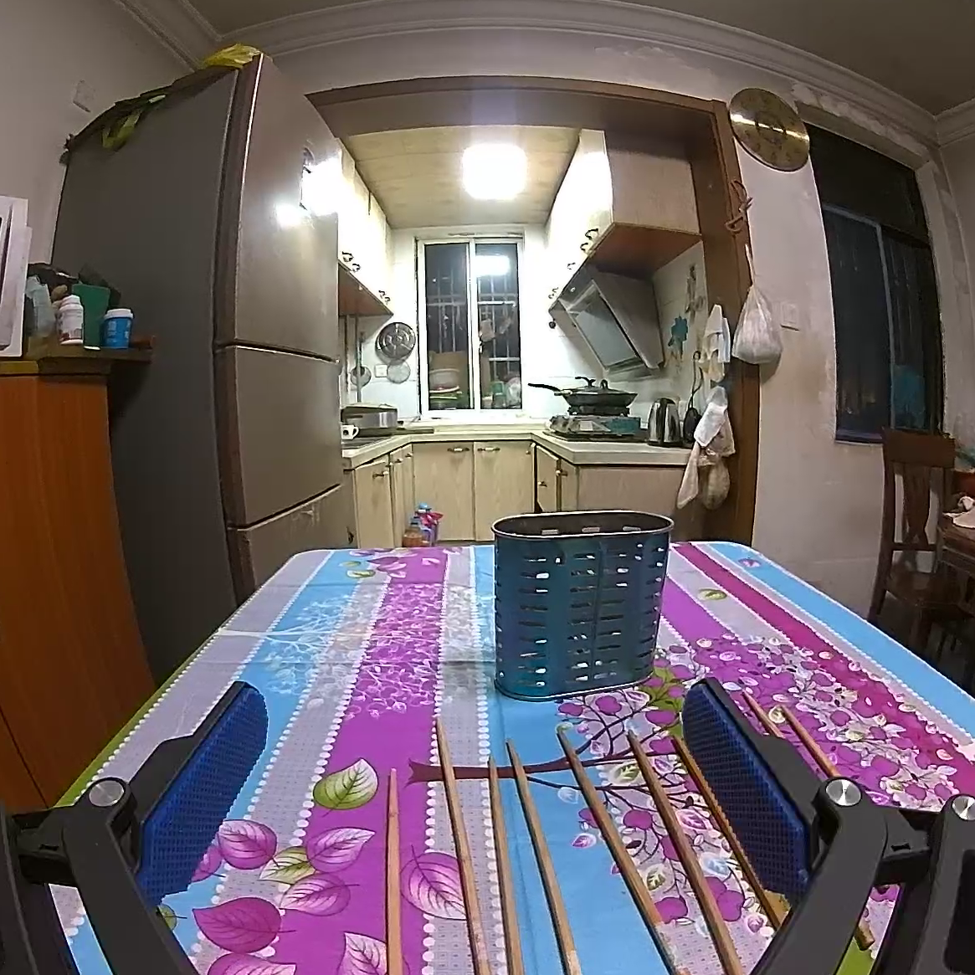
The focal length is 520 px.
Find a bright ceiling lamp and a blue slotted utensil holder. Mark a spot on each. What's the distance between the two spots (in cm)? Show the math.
Bright ceiling lamp: at (495, 168), depth ≈ 235.7 cm
Blue slotted utensil holder: at (578, 587), depth ≈ 39.1 cm
Offset in the image plane ≈ 207.3 cm
Depth offset = 235.7 - 39.1 = 196.6 cm
Total distance = sqrt(offset in the image plane^2 + depth offset^2) = sqrt(207.3^2 + 196.6^2) = 285.7 cm
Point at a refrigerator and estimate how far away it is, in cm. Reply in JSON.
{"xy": [197, 217], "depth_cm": 78.5}
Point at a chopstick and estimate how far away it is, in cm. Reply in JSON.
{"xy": [620, 852], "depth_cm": 24.2}
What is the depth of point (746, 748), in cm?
8.3
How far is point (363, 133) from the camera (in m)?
1.499
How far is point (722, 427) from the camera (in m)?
1.563
